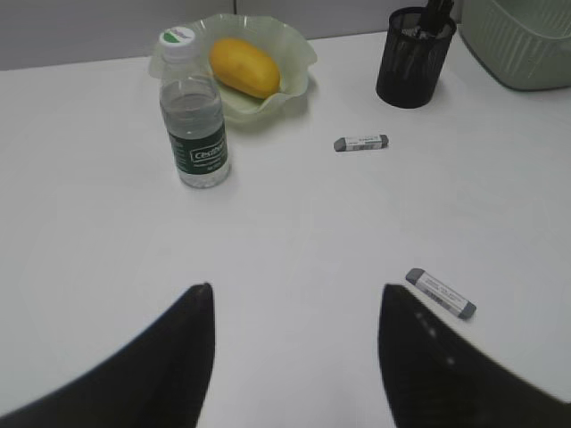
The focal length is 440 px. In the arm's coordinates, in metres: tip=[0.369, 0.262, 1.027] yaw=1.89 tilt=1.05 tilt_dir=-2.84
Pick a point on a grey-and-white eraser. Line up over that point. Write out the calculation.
Grey-and-white eraser: pixel (442, 295)
Where the gripper would land: below the image
Error right in the image ≈ 0.151 m
Error up in the image ≈ 0.138 m
Image right, in the arm's axes = (cos(yaw), sin(yaw)) = (cos(1.89), sin(1.89)) = (-0.314, 0.949)
Image up, in the arm's axes = (-sin(yaw), cos(yaw)) = (-0.949, -0.314)
Move = error right × image right + error up × image up = 0.151 × (-0.314, 0.949) + 0.138 × (-0.949, -0.314) = (-0.178, 0.100) m
Target = tip + move = (0.369, 0.262) + (-0.178, 0.100) = (0.191, 0.362) m
Length of the move = √((-0.178)² + 0.100²) = 0.204 m
Lined up before the move (within 0.02 m)? 0.204 ≥ 0.02, so no
